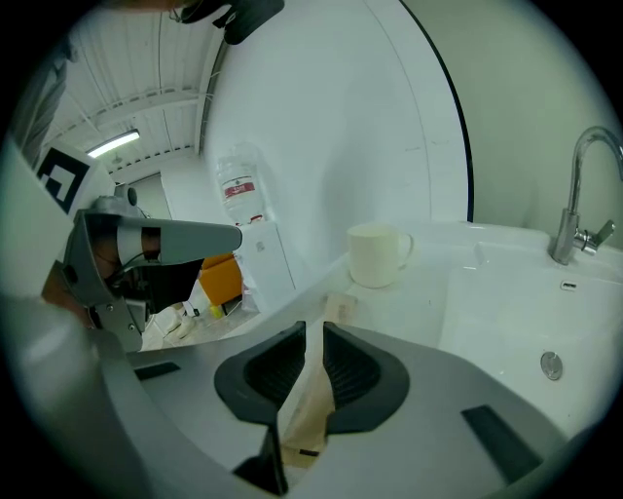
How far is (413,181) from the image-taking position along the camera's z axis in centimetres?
32.3

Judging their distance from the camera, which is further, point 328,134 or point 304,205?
point 304,205

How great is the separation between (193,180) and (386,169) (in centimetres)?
395.6

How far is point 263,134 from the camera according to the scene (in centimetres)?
72.0

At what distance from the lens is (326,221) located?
620mm

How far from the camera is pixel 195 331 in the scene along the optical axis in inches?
53.79

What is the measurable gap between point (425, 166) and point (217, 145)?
7.620 feet

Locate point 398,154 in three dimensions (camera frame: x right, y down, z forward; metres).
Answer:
(0.228, -0.253, 0.321)

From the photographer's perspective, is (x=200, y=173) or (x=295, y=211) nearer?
(x=295, y=211)

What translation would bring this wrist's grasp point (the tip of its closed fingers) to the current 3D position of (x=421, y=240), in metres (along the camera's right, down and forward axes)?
(0.310, -0.078, 0.250)

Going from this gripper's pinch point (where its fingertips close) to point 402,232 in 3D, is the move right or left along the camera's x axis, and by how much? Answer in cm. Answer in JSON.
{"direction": "right", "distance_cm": 27.0}

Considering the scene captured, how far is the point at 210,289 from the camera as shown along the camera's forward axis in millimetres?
1344

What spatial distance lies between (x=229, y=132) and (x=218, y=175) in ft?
2.449

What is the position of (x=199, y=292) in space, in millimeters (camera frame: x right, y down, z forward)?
(-2100, 802, 2246)

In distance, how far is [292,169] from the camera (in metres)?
0.657

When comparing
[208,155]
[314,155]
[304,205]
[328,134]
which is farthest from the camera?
[208,155]

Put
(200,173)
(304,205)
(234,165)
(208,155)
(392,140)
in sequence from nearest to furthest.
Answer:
(392,140)
(304,205)
(234,165)
(208,155)
(200,173)

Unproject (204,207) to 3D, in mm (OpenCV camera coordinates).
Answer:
(-2507, -974, 2882)

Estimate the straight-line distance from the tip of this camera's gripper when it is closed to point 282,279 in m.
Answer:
1.042

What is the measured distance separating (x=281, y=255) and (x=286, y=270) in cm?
13.0

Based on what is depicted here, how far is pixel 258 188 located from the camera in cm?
93.0

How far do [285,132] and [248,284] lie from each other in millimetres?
1080

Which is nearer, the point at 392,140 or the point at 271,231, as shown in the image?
the point at 392,140

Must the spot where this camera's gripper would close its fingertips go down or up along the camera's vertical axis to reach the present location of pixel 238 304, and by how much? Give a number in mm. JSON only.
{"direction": "down", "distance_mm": 608}

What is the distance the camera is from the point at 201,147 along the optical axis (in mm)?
2436

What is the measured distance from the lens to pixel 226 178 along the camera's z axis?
2.658 ft

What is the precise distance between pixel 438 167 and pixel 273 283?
1102 mm
